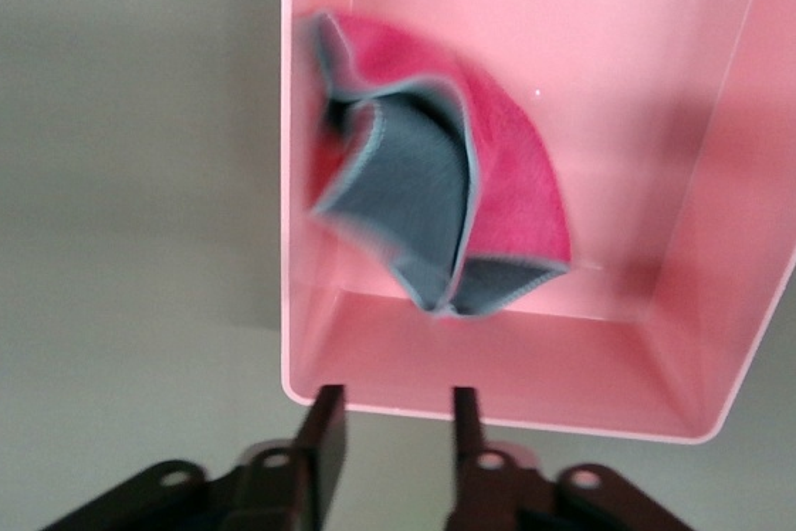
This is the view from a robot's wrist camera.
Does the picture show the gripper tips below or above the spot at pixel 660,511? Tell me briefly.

In the picture, the gripper tips are above the spot at pixel 660,511.

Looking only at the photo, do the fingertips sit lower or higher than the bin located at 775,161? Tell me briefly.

The fingertips are lower in the photo.

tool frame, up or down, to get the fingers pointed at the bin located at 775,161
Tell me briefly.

It's up in the gripper's frame.

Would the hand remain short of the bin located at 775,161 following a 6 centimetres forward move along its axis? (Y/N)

Y.

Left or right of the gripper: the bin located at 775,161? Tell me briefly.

Confirmed: right.

